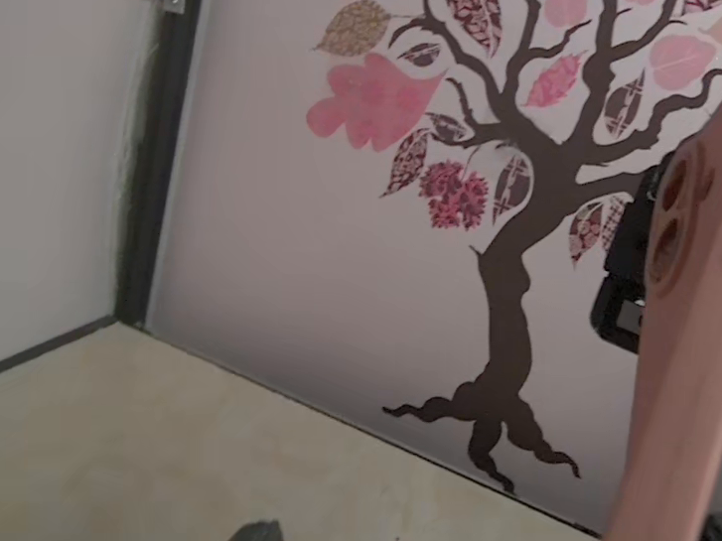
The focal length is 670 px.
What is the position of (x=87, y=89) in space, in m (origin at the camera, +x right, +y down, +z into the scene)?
(-0.317, -0.209, 0.851)

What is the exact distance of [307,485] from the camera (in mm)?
730

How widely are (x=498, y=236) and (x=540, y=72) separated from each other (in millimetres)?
191

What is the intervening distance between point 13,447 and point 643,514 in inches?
29.06

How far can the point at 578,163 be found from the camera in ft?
2.420

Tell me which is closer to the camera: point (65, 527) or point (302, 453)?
point (65, 527)

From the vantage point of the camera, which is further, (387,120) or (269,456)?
(387,120)

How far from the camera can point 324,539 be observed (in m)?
0.667

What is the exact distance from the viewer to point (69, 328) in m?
0.951

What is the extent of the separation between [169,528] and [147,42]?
0.560 meters

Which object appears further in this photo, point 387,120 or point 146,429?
point 387,120

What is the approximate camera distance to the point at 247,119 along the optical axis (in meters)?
0.912

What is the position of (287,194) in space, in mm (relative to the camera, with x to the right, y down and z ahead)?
(-88, -100, 907)

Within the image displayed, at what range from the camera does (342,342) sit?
913 millimetres

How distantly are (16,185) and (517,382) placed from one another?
0.612 m

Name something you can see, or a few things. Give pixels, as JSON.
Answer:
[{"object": "case", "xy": [684, 395]}]

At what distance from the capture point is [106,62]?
861mm

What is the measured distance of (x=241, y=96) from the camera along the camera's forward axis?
2.981 ft
